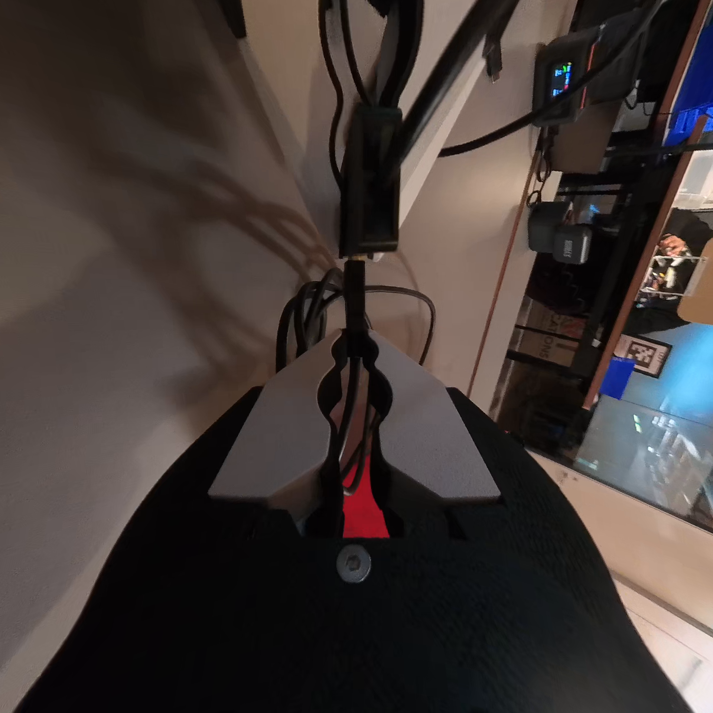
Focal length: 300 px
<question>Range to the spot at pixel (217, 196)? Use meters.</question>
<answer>0.148</answer>
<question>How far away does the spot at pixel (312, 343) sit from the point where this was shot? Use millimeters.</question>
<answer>208</answer>
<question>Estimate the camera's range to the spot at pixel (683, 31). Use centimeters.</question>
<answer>115.6</answer>
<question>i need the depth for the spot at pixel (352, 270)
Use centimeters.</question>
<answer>11.9</answer>
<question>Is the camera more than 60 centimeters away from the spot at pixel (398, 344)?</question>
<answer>no</answer>
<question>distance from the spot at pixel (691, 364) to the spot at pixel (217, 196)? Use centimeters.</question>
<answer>407.4</answer>
